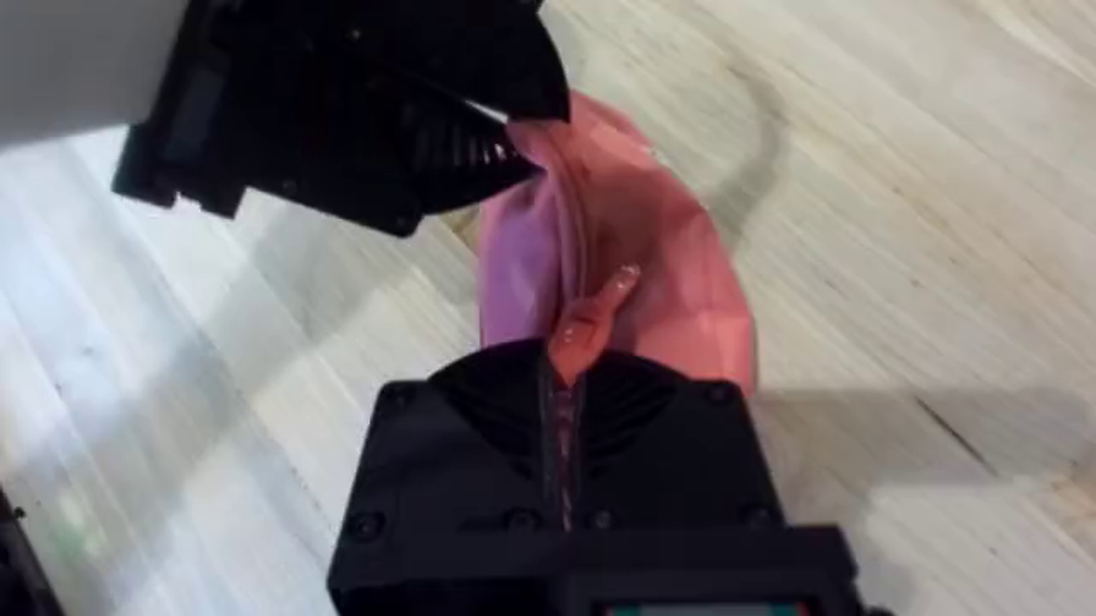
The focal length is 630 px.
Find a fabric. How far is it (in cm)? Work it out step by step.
Pixel: (607, 276)
Edges: (480, 235), (722, 246)
Apparent span = sqrt((722 - 480)^2 + (246 - 235)^2) = 242 px
Physical span: about 8.8 cm
Depth = focal length * physical span / apparent span = 630 * 8.8 / 242 = 22.9 cm
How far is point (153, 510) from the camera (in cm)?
32.5
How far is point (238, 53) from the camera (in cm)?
14.8
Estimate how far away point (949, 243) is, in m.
0.25
